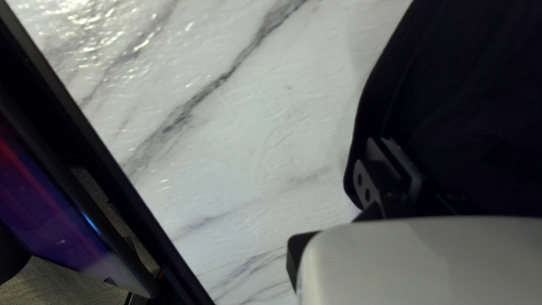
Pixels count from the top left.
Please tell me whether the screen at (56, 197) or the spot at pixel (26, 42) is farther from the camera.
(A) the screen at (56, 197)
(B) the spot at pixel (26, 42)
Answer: A
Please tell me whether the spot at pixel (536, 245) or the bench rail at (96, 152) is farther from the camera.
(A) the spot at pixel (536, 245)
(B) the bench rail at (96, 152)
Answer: B
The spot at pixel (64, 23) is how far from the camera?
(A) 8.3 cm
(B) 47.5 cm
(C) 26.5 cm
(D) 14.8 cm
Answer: D
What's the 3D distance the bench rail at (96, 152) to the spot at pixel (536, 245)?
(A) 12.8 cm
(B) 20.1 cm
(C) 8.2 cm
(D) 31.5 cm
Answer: B
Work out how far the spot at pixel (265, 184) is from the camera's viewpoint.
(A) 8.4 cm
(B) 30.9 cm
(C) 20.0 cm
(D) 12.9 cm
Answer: C
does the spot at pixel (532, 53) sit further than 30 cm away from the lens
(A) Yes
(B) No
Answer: B
